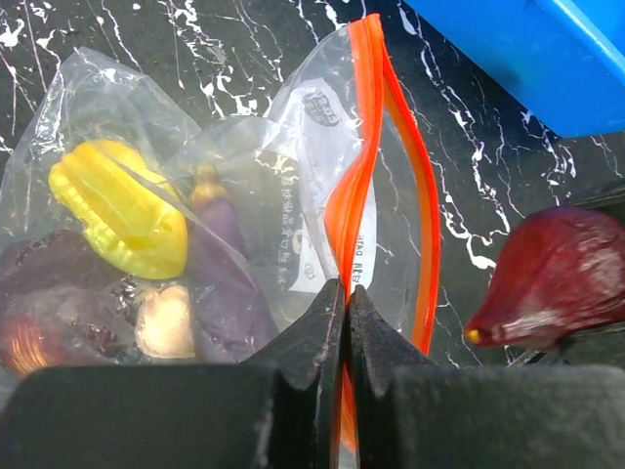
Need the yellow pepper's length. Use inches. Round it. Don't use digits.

four inches

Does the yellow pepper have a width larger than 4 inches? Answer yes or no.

no

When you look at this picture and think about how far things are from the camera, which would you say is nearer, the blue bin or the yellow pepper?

the yellow pepper

